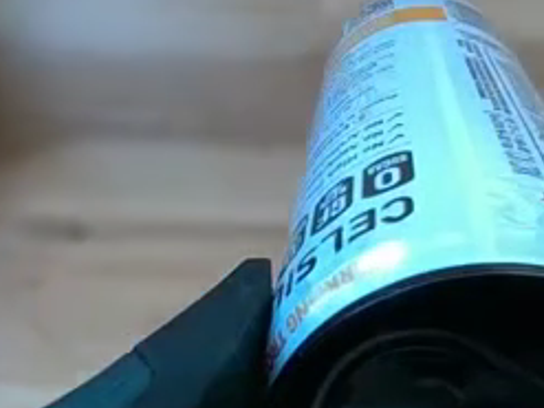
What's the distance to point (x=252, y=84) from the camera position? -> 30.3 cm.
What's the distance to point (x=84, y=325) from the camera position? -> 32.3 cm.
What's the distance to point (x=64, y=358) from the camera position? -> 32.6 cm.
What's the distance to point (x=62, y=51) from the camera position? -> 30.8 cm.
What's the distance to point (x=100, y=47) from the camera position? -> 30.6 cm.
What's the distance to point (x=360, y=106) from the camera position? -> 12.0 cm.
